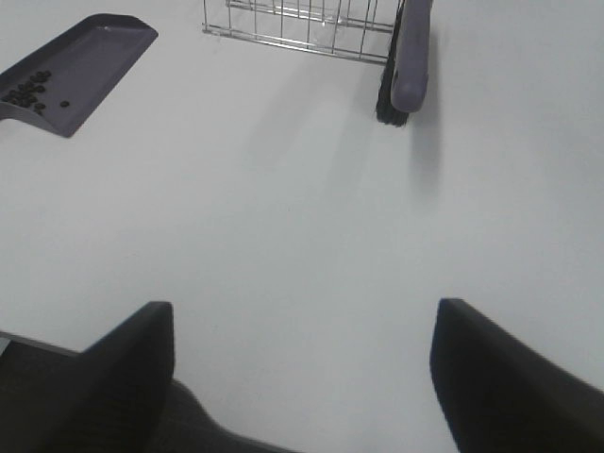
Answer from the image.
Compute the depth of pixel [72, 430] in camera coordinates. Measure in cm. ~6.8 centimeters
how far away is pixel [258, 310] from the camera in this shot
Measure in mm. ~400 millimeters
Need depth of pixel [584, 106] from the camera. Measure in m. ~0.597 meters
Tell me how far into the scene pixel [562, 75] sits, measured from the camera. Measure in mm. ~637 millimeters
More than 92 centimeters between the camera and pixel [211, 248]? no
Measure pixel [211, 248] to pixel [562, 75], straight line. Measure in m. ~0.522 meters
